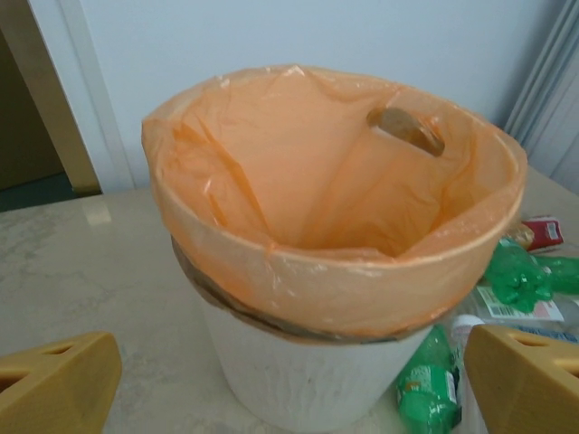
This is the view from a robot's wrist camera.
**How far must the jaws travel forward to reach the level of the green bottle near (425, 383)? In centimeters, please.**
18 centimeters

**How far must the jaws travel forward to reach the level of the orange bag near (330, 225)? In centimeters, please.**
34 centimeters

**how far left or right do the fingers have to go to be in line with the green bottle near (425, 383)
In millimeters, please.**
right by 142 millimeters

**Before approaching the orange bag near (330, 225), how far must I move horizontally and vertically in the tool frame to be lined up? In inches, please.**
right by 2 inches, down by 6 inches

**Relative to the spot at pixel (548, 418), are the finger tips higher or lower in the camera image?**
higher

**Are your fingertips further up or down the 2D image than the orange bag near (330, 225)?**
down

